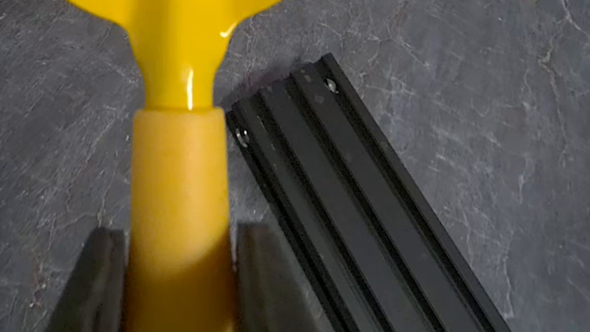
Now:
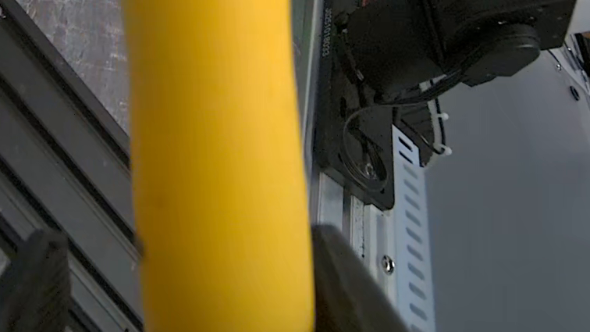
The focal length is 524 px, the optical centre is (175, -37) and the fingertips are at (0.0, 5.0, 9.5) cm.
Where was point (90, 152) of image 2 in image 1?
[409, 239]
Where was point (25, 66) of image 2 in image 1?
[352, 138]
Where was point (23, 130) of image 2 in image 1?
[347, 195]
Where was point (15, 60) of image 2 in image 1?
[343, 131]
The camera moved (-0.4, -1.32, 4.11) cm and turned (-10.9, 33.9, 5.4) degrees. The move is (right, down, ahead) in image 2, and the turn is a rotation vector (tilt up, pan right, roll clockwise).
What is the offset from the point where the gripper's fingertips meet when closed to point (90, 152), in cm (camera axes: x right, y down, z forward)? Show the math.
In image 1: (409, 239)
Lens distortion: small, but non-square pixels can throw off triangulation
Estimated depth ≈ 21.5 cm
Right of the camera ≈ -3.5 cm
Down from the camera ≈ 7.3 cm
From the fingertips = (right, down, depth) − fingertips = (-3.5, 7.3, 21.5) − (0.0, 5.0, 9.5) = (-3.5, 2.3, 12.0) cm
Between the fingers? no
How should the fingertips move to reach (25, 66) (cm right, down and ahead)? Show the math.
In image 1: (352, 138)
Lens distortion: small, but non-square pixels can throw off triangulation
Estimated depth ≈ 21.3 cm
Right of the camera ≈ -6.1 cm
Down from the camera ≈ 3.9 cm
From the fingertips = (right, down, depth) − fingertips = (-6.1, 3.9, 21.3) − (0.0, 5.0, 9.5) = (-6.1, -1.1, 11.8) cm
Between the fingers? no
